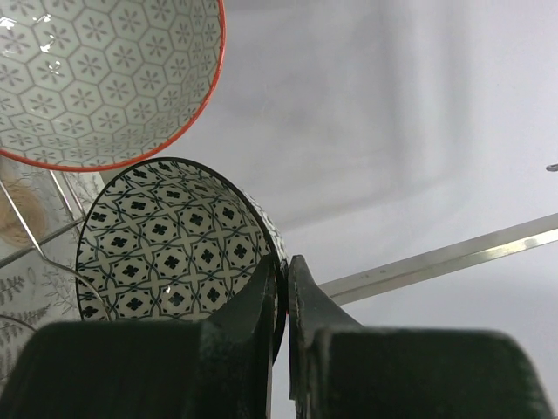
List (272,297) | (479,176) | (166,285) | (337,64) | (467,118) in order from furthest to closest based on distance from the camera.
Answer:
(479,176), (467,118), (337,64), (166,285), (272,297)

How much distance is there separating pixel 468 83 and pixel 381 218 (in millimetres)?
155

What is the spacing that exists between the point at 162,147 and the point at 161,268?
0.207 feet

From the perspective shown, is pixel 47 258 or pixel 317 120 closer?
pixel 47 258

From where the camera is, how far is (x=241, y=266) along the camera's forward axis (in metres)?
0.170

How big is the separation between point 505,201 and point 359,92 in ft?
0.659

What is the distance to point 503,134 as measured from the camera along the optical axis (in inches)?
13.43

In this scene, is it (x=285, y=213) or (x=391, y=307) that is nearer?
(x=285, y=213)

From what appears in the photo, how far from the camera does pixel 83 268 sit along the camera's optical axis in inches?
6.42

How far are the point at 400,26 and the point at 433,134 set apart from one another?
107mm

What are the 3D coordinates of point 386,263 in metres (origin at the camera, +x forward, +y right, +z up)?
(0.388, 0.119, -0.056)

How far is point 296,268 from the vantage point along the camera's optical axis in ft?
0.391

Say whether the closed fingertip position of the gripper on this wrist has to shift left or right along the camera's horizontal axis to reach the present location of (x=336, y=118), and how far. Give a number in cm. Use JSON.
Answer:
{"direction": "right", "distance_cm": 5.3}

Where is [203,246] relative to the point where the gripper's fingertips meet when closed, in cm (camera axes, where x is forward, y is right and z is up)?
(2.5, -3.9, 0.2)

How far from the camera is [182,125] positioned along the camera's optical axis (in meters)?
0.152

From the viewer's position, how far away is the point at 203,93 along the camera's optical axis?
154mm

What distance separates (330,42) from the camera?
0.307 metres

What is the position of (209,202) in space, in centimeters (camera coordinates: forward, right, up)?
(16.4, -3.5, 0.6)

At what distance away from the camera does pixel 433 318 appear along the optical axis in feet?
1.372

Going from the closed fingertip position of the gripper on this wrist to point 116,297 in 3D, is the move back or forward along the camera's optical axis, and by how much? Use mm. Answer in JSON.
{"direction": "forward", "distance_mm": 19}

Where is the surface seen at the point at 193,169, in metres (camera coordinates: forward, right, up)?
(0.148, -0.038, 0.019)

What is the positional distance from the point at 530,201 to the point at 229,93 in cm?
33.7

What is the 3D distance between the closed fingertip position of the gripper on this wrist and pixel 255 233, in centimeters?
2.1

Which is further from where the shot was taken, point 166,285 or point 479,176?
point 479,176

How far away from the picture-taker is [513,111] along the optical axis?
333mm

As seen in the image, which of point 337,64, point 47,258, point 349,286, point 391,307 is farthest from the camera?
point 391,307

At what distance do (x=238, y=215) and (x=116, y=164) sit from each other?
2.26 inches
